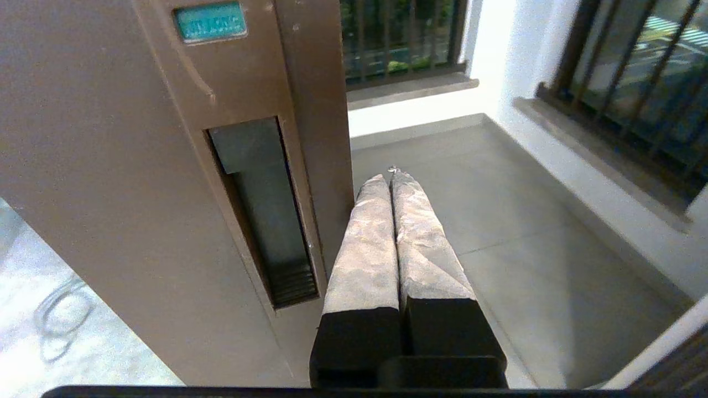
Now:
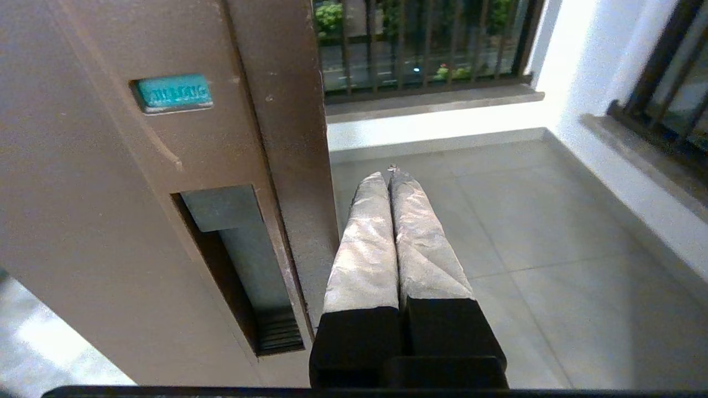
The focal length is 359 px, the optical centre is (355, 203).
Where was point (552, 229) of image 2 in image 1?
[495, 210]
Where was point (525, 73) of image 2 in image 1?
[459, 61]
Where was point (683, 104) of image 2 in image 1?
[598, 82]
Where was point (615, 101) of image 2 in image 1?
[542, 84]
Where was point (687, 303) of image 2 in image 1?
[616, 266]
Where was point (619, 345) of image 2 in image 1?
[560, 313]
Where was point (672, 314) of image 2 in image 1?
[604, 278]
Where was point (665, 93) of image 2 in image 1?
[583, 72]
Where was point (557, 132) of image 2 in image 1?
[494, 117]
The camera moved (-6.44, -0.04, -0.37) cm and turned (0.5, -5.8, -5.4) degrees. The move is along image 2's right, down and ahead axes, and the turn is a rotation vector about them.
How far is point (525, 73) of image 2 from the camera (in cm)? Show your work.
In image 1: (459, 61)
Lens distortion: small
Corrected for the turn = (459, 61) rotated by (-0.5, 5.8, 5.4) degrees = (513, 72)
Disparity in x = 513 - 525 = -12 px
Pixels from centre = 513 - 355 = 158 px
Depth = (focal length * move right - pixels from centre * move ahead) / disparity = (359 * (-6.44) - 158 * (-0.37)) / (-12) = (-2311.96 - (-58.46)) / (-12) = -2253.5 / (-12) = 187.8 cm
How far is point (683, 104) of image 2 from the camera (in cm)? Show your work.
In image 1: (598, 82)
Lens distortion: small
Corrected for the turn = (598, 82) rotated by (-0.5, 5.8, 5.4) degrees = (666, 103)
Disparity in x = 666 - 683 = -17 px
Pixels from centre = 666 - 355 = 311 px
Depth = (focal length * move right - pixels from centre * move ahead) / disparity = (359 * (-6.44) - 311 * (-0.37)) / (-17) = (-2311.96 - (-115.07)) / (-17) = -2196.89 / (-17) = 129.2 cm
